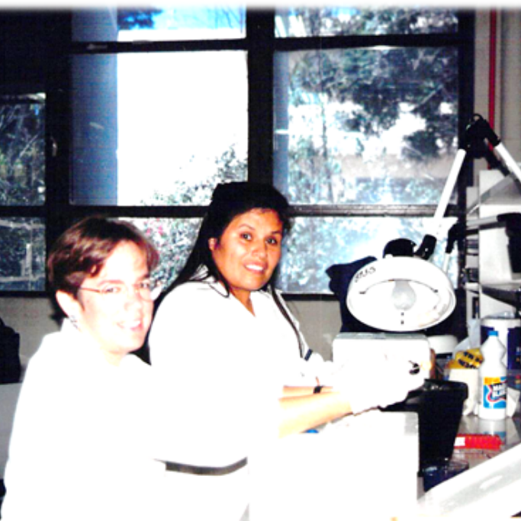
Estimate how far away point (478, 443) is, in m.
1.626
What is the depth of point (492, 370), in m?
1.873
